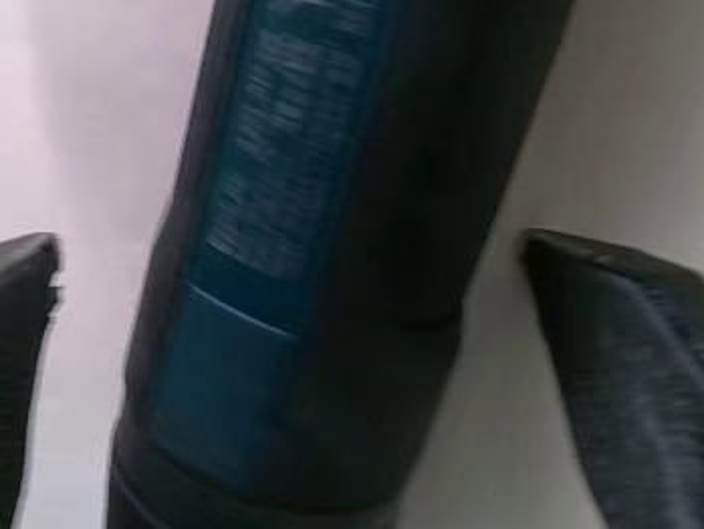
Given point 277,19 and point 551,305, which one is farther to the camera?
point 551,305

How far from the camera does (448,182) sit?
75 mm

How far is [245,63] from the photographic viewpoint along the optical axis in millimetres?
72

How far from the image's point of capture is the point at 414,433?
92 mm

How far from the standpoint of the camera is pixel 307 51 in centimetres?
7.0

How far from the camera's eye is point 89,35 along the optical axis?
0.11m

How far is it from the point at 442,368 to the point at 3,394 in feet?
0.15

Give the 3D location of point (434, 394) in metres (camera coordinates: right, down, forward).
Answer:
(0.009, 0.014, 0.091)

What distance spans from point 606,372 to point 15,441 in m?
0.06

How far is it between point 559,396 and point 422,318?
0.03m

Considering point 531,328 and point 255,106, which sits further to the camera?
point 531,328

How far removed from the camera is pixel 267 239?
77 mm

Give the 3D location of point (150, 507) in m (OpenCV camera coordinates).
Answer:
(-0.024, 0.028, 0.092)

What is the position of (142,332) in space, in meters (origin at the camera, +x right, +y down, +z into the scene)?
(-0.025, 0.008, 0.092)

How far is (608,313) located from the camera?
0.08 meters

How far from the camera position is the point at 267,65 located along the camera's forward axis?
0.07 metres

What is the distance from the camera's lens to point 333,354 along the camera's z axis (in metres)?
0.08

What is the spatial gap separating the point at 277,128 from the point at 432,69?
0.049 ft

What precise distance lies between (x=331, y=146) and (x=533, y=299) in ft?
0.13
